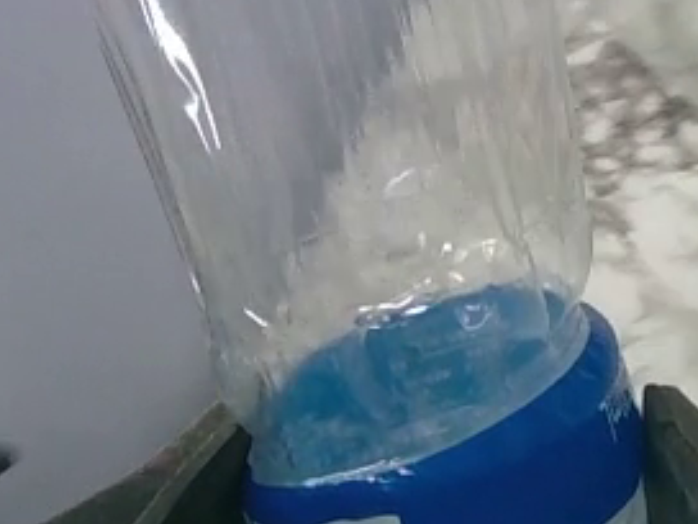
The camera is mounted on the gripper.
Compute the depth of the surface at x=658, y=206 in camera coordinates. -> 63.0 centimeters.
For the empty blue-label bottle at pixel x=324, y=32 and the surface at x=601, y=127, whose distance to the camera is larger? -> The surface at x=601, y=127.
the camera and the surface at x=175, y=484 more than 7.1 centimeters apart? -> Yes.
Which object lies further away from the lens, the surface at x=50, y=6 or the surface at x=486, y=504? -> The surface at x=50, y=6.
